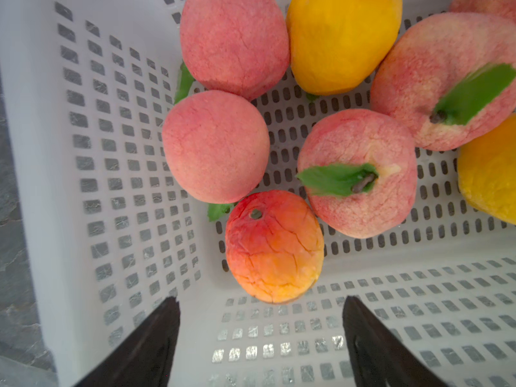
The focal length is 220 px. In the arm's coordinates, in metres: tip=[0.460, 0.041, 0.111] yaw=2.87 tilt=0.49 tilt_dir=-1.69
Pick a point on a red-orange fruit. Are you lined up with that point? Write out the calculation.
Red-orange fruit: pixel (274, 248)
Going straight down, the gripper lands at: (264, 288)
Offset right in the image ≈ 0.005 m
Offset up in the image ≈ 0.021 m
Image right, in the arm's axes = (cos(yaw), sin(yaw)) = (cos(2.87), sin(2.87)) = (-0.963, 0.268)
Image up, in the arm's axes = (-sin(yaw), cos(yaw)) = (-0.268, -0.963)
Move = offset right × image right + offset up × image up = 0.005 × (-0.963, 0.268) + 0.021 × (-0.268, -0.963) = (-0.010, -0.019) m
Goal = tip + move = (0.460, 0.041) + (-0.010, -0.019) = (0.450, 0.022) m
Distance to move = √((-0.010)² + (-0.019)²) = 0.021 m
Lined up (within 0.02 m)? 0.021 ≥ 0.02, so no
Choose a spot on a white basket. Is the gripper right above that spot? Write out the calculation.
White basket: pixel (48, 167)
Going straight down, the gripper lands at: (264, 288)
Offset right in the image ≈ -0.094 m
Offset up in the image ≈ 0.059 m
Image right, in the arm's axes = (cos(yaw), sin(yaw)) = (cos(2.87), sin(2.87)) = (-0.963, 0.268)
Image up, in the arm's axes = (-sin(yaw), cos(yaw)) = (-0.268, -0.963)
Move = offset right × image right + offset up × image up = -0.094 × (-0.963, 0.268) + 0.059 × (-0.268, -0.963) = (0.075, -0.082) m
Goal = tip + move = (0.460, 0.041) + (0.075, -0.082) = (0.535, -0.041) m
Distance to move = √(0.075² + (-0.082)²) = 0.111 m
Lined up (within 0.02 m)? 0.111 ≥ 0.02, so no
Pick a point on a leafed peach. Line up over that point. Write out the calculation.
Leafed peach: pixel (357, 173)
Going straight down, the gripper lands at: (264, 288)
Offset right in the image ≈ 0.050 m
Offset up in the image ≈ 0.059 m
Image right, in the arm's axes = (cos(yaw), sin(yaw)) = (cos(2.87), sin(2.87)) = (-0.963, 0.268)
Image up, in the arm's axes = (-sin(yaw), cos(yaw)) = (-0.268, -0.963)
Move = offset right × image right + offset up × image up = 0.050 × (-0.963, 0.268) + 0.059 × (-0.268, -0.963) = (-0.064, -0.043) m
Goal = tip + move = (0.460, 0.041) + (-0.064, -0.043) = (0.396, -0.002) m
Distance to move = √((-0.064)² + (-0.043)²) = 0.077 m
Already lined up (within 0.02 m)? 0.077 ≥ 0.02, so no
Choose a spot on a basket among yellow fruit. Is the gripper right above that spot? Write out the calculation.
Basket among yellow fruit: pixel (340, 40)
Going straight down, the gripper lands at: (264, 288)
Offset right in the image ≈ 0.042 m
Offset up in the image ≈ 0.127 m
Image right, in the arm's axes = (cos(yaw), sin(yaw)) = (cos(2.87), sin(2.87)) = (-0.963, 0.268)
Image up, in the arm's axes = (-sin(yaw), cos(yaw)) = (-0.268, -0.963)
Move = offset right × image right + offset up × image up = 0.042 × (-0.963, 0.268) + 0.127 × (-0.268, -0.963) = (-0.074, -0.111) m
Goal = tip + move = (0.460, 0.041) + (-0.074, -0.111) = (0.386, -0.070) m
Distance to move = √((-0.074)² + (-0.111)²) = 0.133 m
Lined up (within 0.02 m)? 0.133 ≥ 0.02, so no
